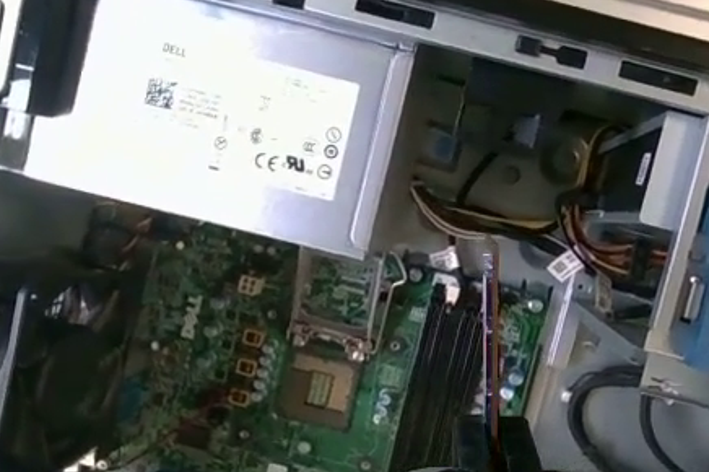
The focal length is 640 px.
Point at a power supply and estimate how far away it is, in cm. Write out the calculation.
Position in the image: (204, 109)
Edge pixels: (189, 214), (240, 6)
Size in pixels = sqrt((240 - 189)^2 + (214 - 6)^2) = 214 px
Real size: about 7.6 cm
Depth = focal length * real size / size in pixels = 640 * 7.6 / 214 = 22.7 cm
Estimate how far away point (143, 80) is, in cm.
22.9
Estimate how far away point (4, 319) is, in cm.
24.2
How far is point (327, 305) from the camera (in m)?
0.377
